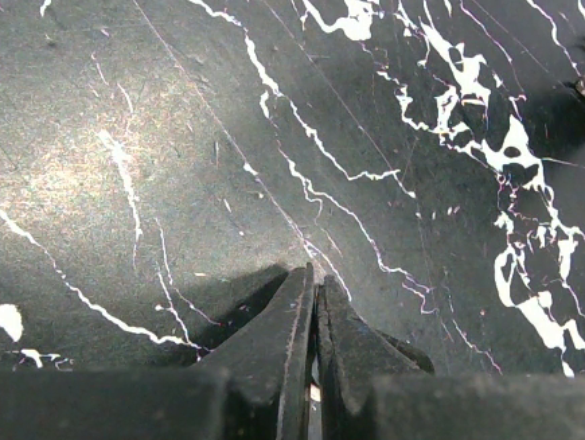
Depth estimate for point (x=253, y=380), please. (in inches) 3.0 in.
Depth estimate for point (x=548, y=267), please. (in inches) 8.1 in.
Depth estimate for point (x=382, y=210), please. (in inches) 6.7 in.
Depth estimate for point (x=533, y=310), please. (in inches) 7.8 in.
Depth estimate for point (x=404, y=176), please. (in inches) 6.9 in.
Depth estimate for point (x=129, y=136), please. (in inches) 5.3 in.
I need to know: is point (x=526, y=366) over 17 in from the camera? No.
